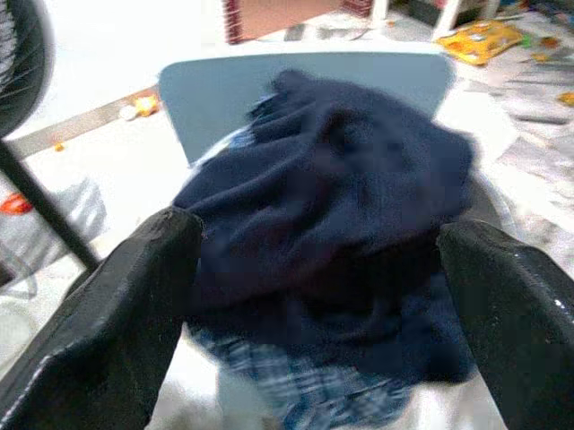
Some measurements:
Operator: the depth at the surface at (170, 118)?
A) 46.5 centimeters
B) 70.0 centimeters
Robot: A)
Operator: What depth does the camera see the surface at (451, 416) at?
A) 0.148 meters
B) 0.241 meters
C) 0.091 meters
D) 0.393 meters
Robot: B)
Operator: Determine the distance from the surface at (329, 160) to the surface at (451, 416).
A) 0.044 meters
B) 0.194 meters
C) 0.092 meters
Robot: B)
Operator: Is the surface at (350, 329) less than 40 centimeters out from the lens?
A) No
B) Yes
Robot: B)
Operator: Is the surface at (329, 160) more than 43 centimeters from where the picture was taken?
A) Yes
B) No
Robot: B)
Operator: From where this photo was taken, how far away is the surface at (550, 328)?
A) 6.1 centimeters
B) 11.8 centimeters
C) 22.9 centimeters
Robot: A)
